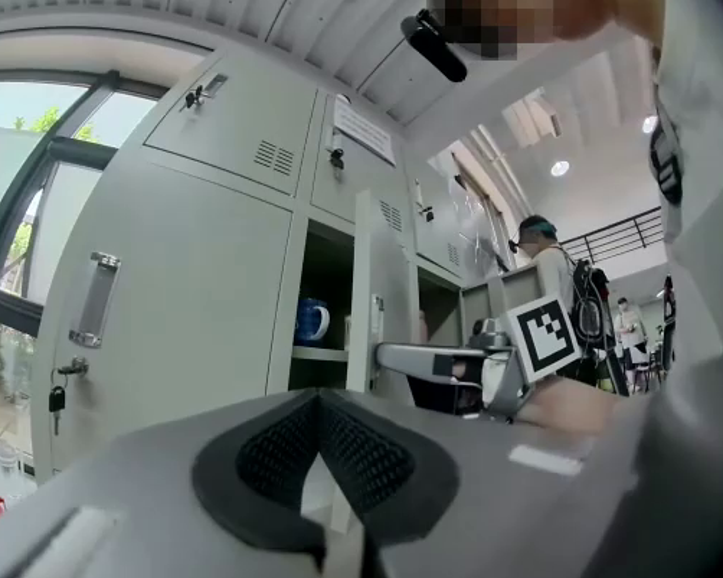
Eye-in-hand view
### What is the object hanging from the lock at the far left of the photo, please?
It is a key with a dark head, hanging from the lock on the cabinet door.

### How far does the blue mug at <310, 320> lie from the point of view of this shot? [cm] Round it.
38cm.

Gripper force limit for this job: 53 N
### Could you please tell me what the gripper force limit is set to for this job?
53 N

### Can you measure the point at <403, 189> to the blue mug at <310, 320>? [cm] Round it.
44cm.

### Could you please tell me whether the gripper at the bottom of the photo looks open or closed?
The gripper looks mostly closed, with its dark textured pads meeting at the far end.

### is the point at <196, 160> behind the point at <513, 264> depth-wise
No.

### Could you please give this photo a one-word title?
Lockers

